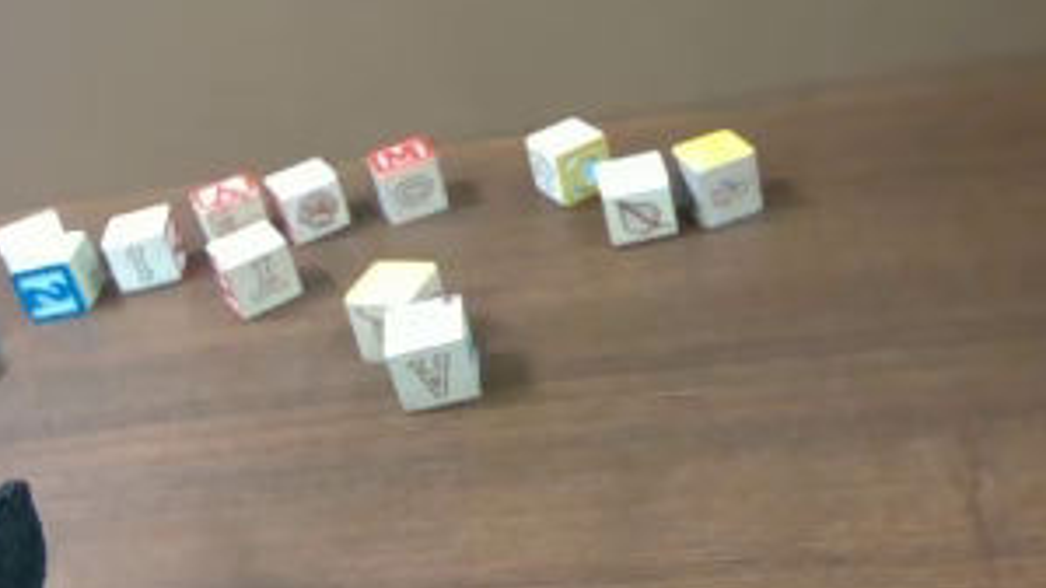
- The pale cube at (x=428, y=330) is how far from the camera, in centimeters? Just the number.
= 42.6
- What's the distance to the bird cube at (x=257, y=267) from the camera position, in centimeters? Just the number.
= 51.1
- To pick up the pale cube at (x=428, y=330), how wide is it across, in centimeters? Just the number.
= 3.4
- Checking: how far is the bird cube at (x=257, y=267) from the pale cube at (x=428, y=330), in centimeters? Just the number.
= 12.4
